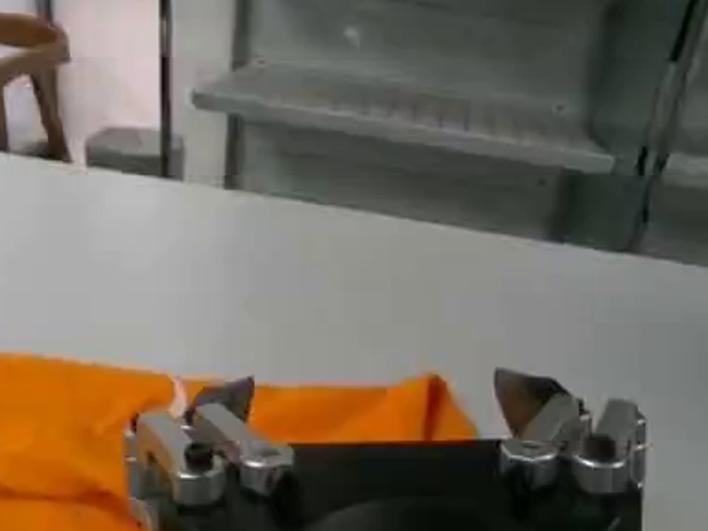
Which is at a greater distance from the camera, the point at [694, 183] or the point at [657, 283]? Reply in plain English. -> Between the point at [694, 183] and the point at [657, 283], the more distant from the lens is the point at [694, 183].
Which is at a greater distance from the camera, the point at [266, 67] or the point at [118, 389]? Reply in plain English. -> Between the point at [266, 67] and the point at [118, 389], the more distant from the lens is the point at [266, 67].
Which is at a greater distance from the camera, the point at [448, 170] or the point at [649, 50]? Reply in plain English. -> Between the point at [448, 170] and the point at [649, 50], the more distant from the lens is the point at [448, 170].
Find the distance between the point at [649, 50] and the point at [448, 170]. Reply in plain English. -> The real-world distance between the point at [649, 50] and the point at [448, 170] is approximately 58.9 centimetres.
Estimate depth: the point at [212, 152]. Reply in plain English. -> Measured from the camera, the point at [212, 152] is 153.8 centimetres away.
